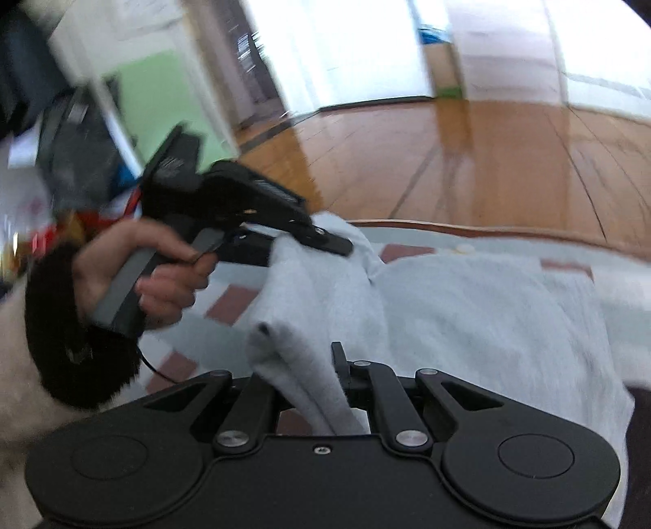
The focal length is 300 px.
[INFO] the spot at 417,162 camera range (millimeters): 595
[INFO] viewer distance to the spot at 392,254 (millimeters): 379
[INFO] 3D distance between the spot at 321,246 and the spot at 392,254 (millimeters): 176
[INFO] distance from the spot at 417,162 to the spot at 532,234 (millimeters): 344
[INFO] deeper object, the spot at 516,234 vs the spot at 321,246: spot at 516,234
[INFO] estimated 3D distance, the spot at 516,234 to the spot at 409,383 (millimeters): 346
